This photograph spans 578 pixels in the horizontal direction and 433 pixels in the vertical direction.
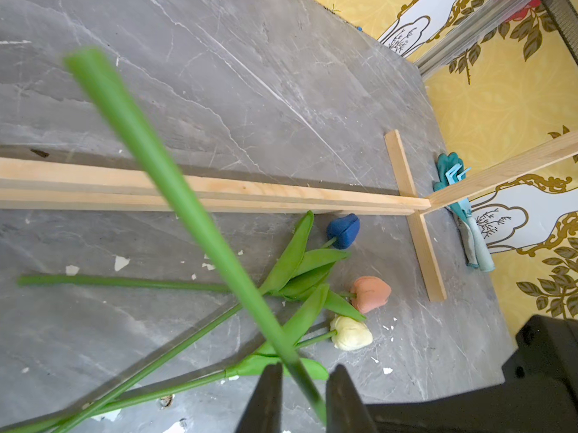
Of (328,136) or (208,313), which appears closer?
(208,313)

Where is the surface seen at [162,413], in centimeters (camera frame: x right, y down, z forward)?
(-8.7, 12.7, 20.4)

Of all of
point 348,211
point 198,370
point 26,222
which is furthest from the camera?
point 348,211

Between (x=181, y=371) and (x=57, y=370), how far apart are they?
7.4 centimetres

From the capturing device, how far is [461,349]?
0.446 m

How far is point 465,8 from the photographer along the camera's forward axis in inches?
25.15

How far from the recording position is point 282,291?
281 mm

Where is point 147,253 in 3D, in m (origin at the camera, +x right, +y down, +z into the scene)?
(-0.109, 0.027, 0.231)

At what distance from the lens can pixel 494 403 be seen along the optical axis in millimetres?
100

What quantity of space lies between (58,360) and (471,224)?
0.629 meters

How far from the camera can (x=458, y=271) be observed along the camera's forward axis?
51.9 centimetres

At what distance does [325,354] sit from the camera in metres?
0.300

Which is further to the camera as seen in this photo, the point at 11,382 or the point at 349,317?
the point at 349,317

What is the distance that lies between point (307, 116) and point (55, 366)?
34.9 centimetres

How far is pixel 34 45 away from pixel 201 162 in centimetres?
14.5

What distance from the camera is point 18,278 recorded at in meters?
0.185

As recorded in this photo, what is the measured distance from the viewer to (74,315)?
195 millimetres

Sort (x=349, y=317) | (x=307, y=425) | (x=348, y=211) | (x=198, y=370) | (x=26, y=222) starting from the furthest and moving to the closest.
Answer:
1. (x=348, y=211)
2. (x=349, y=317)
3. (x=307, y=425)
4. (x=198, y=370)
5. (x=26, y=222)

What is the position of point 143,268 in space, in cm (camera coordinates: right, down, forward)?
(-11.0, 3.7, 22.6)

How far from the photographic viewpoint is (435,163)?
0.606 meters

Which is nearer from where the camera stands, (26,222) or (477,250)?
(26,222)

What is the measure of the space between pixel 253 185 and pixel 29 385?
185 mm

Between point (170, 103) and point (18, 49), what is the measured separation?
0.108 m
